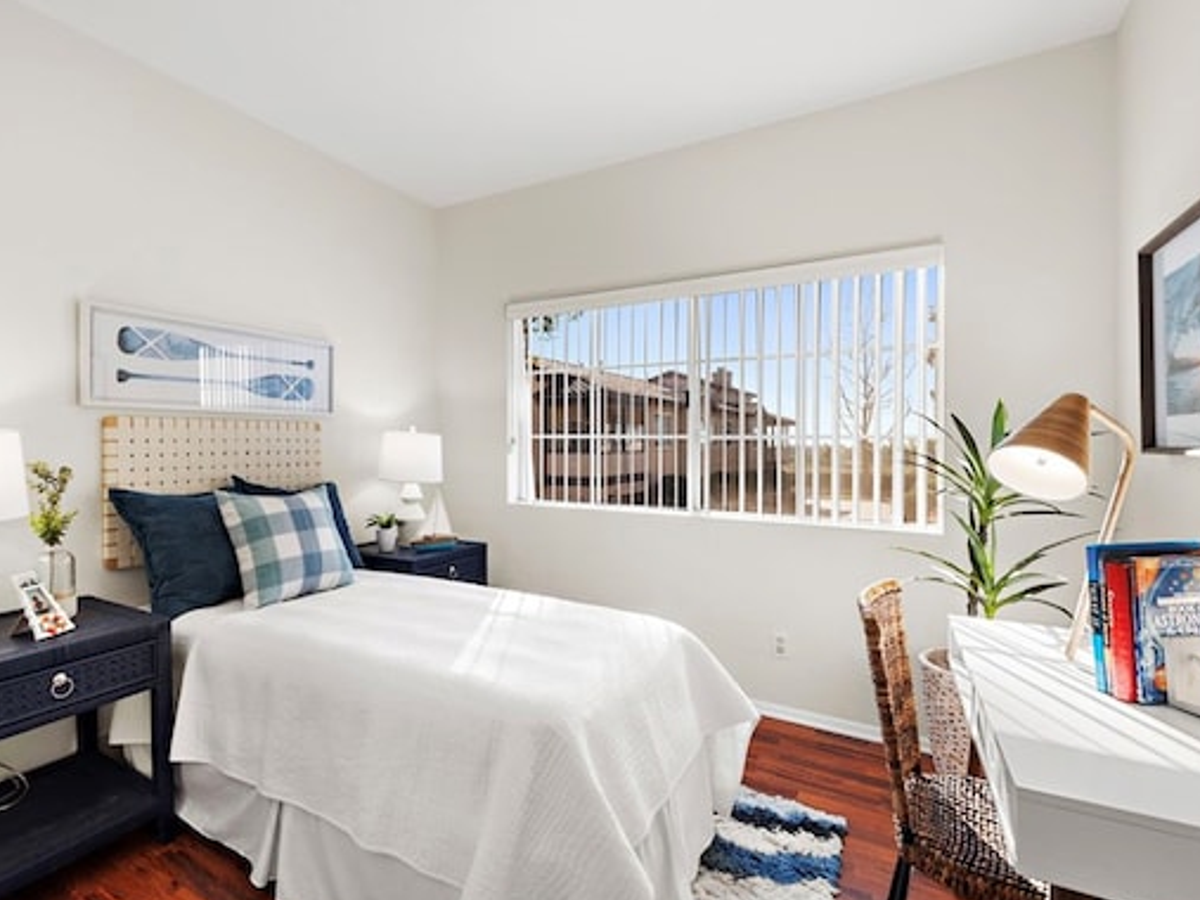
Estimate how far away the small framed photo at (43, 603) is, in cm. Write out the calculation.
Edges: (26, 571), (55, 637)
True size ≈ 21.2 cm
Size in the image = √((55 - 26)² + (637 - 571)²) = 72 px
Focal length ≈ 650 px
Depth = focal length · true size / size in the image = 650 · 21.2 / 72 = 191.4 cm
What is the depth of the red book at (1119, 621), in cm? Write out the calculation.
Edges: (1117, 558), (1124, 701)
True size ≈ 27.1 cm
Size in the image = √((1124 - 1117)² + (701 - 558)²) = 143 px
Depth = focal length · true size / size in the image = 650 · 27.1 / 143 = 123.2 cm
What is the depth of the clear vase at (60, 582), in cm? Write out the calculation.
Edges: (66, 547), (70, 618)
True size ≈ 22.8 cm
Size in the image = √((70 - 66)² + (618 - 547)²) = 71 px
Depth = focal length · true size / size in the image = 650 · 22.8 / 71 = 208.7 cm
